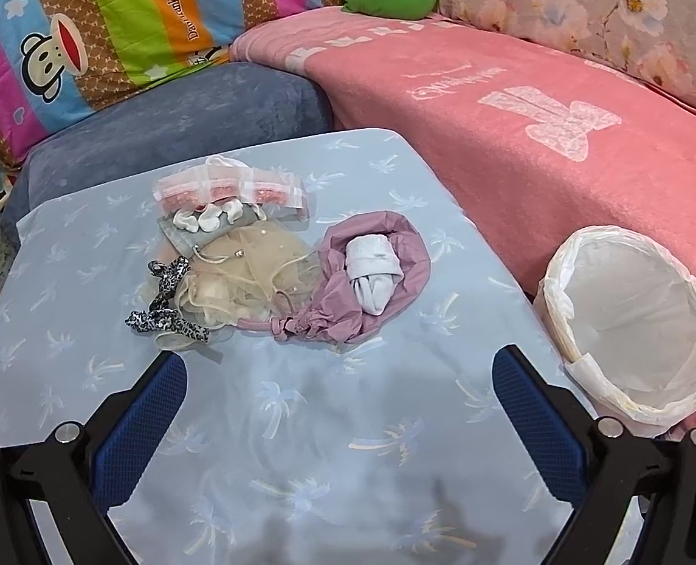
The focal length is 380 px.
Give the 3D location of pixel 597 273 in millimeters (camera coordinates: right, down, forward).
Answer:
(330, -3, 417)

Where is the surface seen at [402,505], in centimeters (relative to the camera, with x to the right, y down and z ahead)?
(3.9, 16.2, 23.5)

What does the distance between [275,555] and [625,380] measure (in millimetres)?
515

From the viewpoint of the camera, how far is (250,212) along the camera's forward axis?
1.251 feet

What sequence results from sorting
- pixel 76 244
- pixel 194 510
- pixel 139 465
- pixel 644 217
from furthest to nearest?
pixel 76 244 → pixel 644 217 → pixel 194 510 → pixel 139 465

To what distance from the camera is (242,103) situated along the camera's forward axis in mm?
726

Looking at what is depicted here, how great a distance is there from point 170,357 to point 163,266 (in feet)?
0.897

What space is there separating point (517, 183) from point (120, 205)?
59.3cm

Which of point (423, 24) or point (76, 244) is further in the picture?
point (423, 24)

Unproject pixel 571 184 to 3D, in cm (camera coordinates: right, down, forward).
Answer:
(29.9, -12.2, 42.3)

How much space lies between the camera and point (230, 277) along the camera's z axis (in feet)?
1.103

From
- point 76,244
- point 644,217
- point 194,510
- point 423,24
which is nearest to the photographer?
point 194,510

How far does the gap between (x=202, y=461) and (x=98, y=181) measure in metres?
0.560

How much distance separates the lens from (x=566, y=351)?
11.44 inches

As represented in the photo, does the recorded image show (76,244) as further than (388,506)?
Yes

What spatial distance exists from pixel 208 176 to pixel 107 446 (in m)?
0.329

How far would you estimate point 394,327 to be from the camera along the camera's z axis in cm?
33.4

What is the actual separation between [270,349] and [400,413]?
12.6cm

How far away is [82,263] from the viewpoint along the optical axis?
15.93 inches

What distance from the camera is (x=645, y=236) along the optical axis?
36.1 centimetres

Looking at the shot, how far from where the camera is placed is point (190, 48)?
830 mm

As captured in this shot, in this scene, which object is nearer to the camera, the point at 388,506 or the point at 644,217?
the point at 388,506

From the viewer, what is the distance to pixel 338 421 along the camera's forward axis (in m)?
0.281
